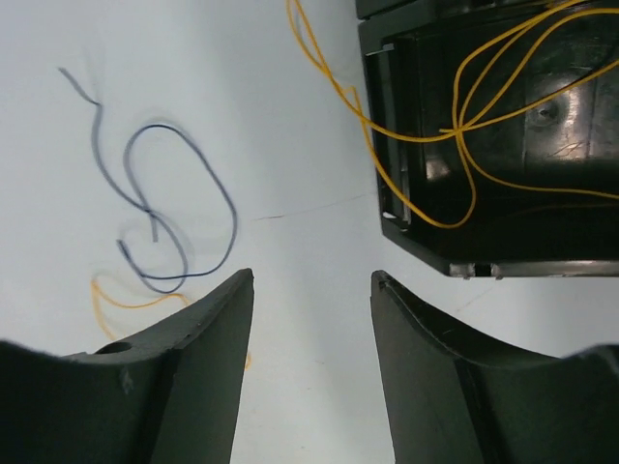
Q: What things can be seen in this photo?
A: A dark blue-grey cord, some yellow-orange cords, a black container and two black gripper fingers are in view over a white surface.
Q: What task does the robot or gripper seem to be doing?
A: It seems to be moving cords between the white surface and the black container, though the direction isn't clear.
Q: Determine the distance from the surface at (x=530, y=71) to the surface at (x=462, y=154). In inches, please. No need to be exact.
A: 2 in.
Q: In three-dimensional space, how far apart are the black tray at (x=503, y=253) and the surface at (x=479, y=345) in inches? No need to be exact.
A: 5 in.
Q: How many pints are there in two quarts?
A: Four pints.
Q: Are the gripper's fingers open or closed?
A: The gripper's fingers are open, with a gap between them.
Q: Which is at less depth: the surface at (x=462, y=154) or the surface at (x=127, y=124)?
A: The surface at (x=462, y=154).
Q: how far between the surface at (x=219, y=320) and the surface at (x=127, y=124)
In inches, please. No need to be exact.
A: 10 in.
